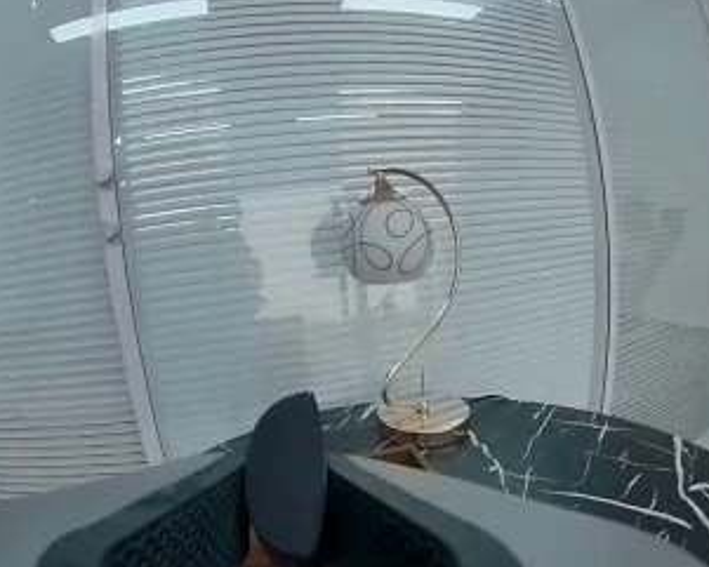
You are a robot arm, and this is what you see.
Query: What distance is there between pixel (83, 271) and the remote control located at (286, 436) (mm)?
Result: 613 millimeters
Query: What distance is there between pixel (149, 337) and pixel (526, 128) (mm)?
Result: 883 millimeters
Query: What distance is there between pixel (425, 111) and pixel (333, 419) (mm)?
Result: 604 millimeters
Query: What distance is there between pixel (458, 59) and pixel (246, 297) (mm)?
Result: 650 millimeters
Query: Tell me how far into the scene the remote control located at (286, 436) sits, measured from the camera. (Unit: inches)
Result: 4.0 inches
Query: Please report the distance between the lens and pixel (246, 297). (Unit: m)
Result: 0.601 meters
